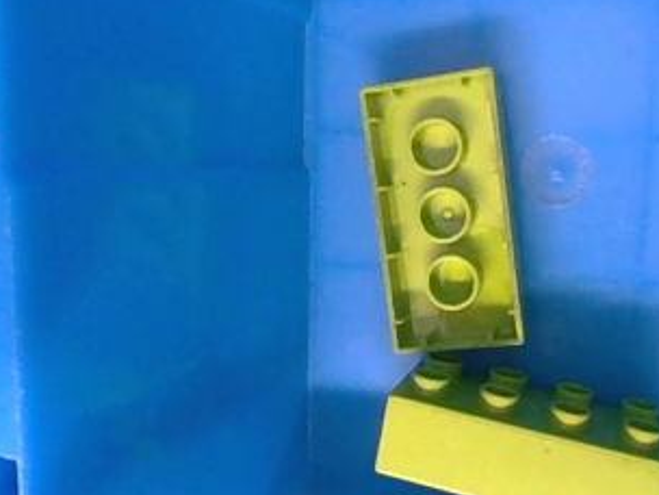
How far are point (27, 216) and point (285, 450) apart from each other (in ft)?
0.36

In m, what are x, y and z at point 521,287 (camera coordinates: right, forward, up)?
(0.046, 0.199, -0.010)

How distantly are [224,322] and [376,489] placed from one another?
0.07 m

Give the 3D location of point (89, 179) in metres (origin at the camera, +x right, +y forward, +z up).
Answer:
(-0.037, 0.137, 0.011)

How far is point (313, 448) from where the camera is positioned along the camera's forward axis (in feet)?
0.74

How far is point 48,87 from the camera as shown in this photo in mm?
128

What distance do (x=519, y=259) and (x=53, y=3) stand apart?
12.3 cm

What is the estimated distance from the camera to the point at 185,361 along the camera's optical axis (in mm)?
166

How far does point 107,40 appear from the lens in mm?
140

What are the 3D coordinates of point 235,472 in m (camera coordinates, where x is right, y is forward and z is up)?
(-0.021, 0.187, -0.050)

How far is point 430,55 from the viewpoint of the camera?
208 mm

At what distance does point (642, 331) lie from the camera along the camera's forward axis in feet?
0.65

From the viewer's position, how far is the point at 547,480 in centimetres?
17.8

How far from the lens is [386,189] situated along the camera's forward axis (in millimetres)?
205

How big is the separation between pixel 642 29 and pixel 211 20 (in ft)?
0.32

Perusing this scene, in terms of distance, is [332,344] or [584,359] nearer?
[584,359]

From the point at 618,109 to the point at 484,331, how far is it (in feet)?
0.20

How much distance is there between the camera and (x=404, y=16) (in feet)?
0.69

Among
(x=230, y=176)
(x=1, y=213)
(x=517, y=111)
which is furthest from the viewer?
(x=517, y=111)

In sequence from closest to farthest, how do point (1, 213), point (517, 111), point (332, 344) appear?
point (1, 213) < point (517, 111) < point (332, 344)

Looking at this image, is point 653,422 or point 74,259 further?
point 653,422

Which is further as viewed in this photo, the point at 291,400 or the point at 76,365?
the point at 291,400

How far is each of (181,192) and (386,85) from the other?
6.1 cm
